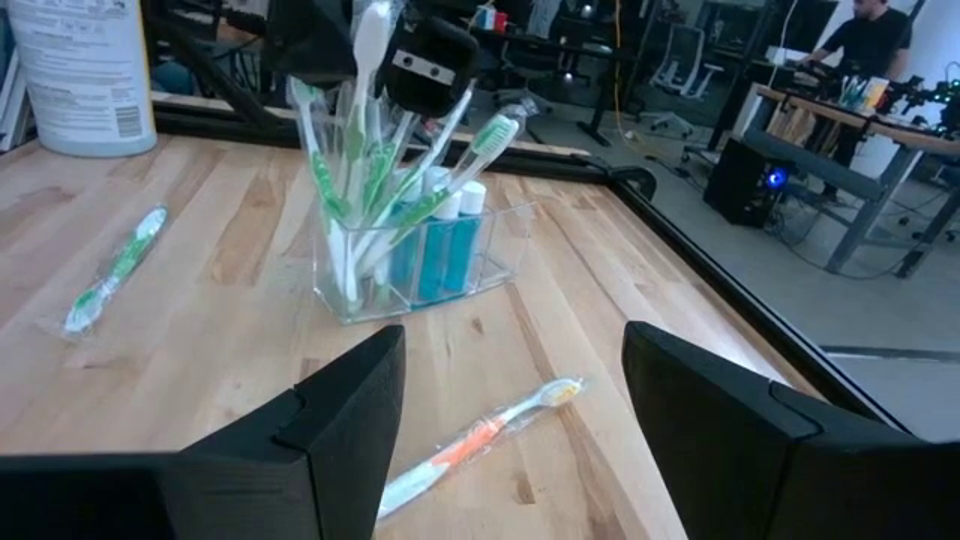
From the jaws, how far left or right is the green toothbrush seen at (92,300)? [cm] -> left 26.7
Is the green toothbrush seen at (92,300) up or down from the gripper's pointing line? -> down
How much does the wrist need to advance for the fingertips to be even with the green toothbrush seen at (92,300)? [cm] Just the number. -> 19.7
